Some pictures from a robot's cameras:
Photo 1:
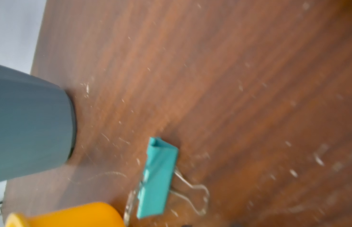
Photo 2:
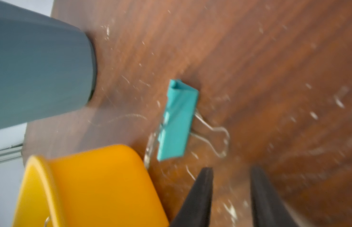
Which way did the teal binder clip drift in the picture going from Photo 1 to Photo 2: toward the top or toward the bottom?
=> Toward the top.
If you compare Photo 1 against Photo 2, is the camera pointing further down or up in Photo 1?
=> Up.
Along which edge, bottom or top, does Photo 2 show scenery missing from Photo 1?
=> Bottom.
